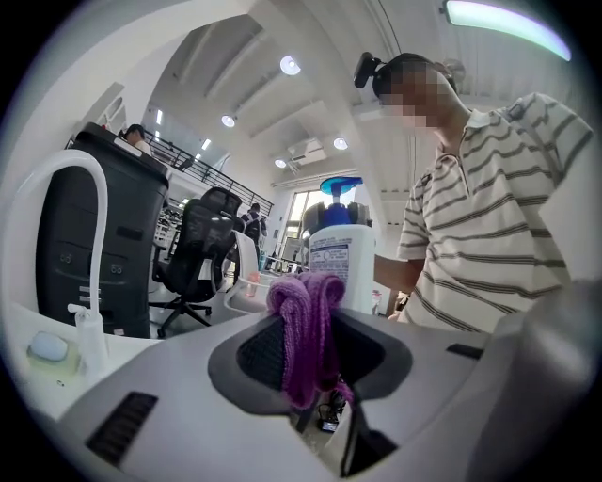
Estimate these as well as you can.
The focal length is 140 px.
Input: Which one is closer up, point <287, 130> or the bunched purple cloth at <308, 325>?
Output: The bunched purple cloth at <308, 325>
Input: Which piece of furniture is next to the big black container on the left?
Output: A black office chair is next to the big black container.
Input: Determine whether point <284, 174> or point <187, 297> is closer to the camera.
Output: Point <187, 297>
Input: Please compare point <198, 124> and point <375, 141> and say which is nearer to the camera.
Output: Point <375, 141>
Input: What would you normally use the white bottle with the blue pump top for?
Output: It is normally used to hold a liquid, such as soap, and dispense it by pressing the pump.
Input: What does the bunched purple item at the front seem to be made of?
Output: It seems to be made of soft, textured fabric.
